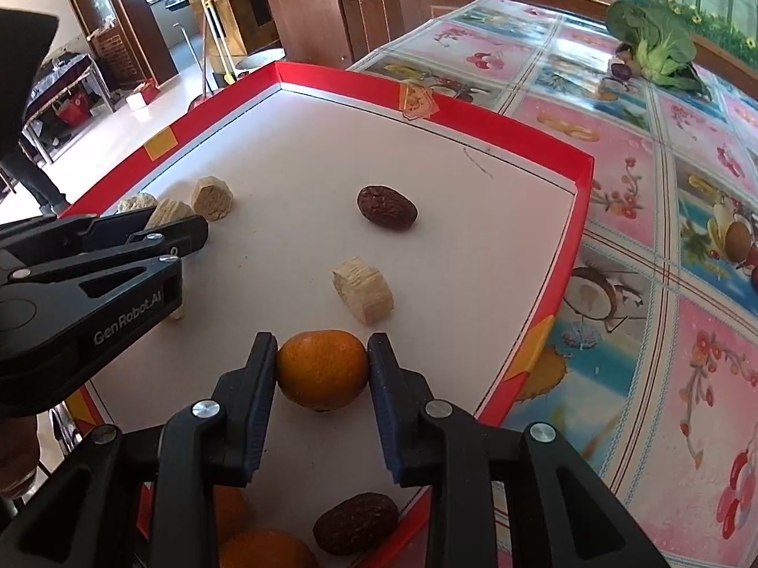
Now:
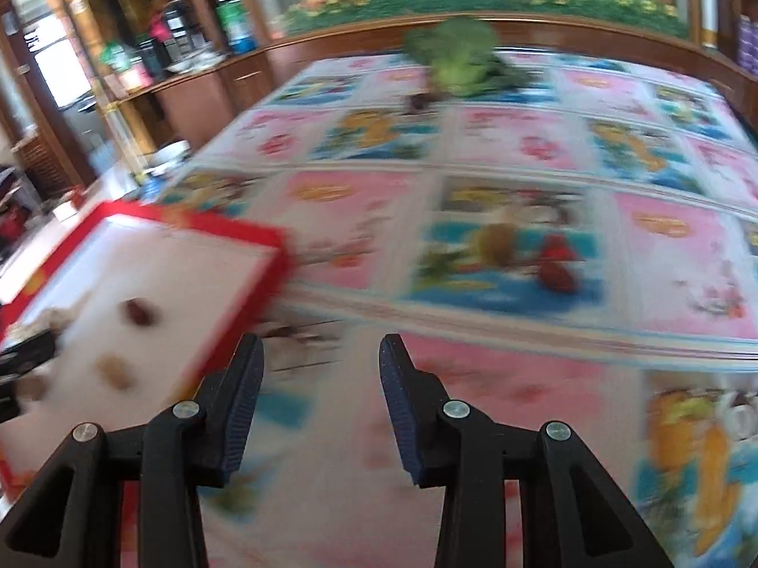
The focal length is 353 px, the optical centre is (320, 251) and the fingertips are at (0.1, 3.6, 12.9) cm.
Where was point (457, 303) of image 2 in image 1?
[714, 284]
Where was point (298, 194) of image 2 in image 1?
[540, 120]
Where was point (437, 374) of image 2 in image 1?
[711, 346]
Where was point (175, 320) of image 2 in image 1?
[440, 228]
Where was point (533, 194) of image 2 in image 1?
[735, 203]
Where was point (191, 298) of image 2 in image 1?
[460, 204]
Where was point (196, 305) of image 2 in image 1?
[471, 215]
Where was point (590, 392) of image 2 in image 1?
out of view
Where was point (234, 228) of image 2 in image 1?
[518, 130]
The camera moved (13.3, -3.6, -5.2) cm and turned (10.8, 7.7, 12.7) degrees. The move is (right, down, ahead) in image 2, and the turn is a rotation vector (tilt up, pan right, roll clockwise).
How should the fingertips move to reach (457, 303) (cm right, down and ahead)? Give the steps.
Same point in image 1: (714, 284)
Lens distortion: too large to triangulate
Depth by eye ≈ 17.9 cm
Right of the camera ≈ 7.4 cm
Down from the camera ≈ 2.8 cm
From the fingertips = (right, down, depth) - fingertips = (7.4, 2.8, 17.9) - (0.1, 3.6, 12.9) = (7.3, -0.8, 5.0) cm
Would the fingertips close on that exact spot? no
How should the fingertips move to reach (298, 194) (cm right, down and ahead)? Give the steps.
Same point in image 1: (540, 120)
Lens distortion: too large to triangulate
Depth by eye ≈ 30.0 cm
Right of the camera = (x - centre x) · depth / focal length = (298 - 320) · 30.0 / 353 = -1.9 cm
Down from the camera = (y - centre y) · depth / focal length = (194 - 251) · 30.0 / 353 = -4.8 cm
From the fingertips = (right, down, depth) - fingertips = (-1.9, -4.8, 30.0) - (0.1, 3.6, 12.9) = (-2.0, -8.4, 17.1) cm
Would the fingertips close on that exact spot? no
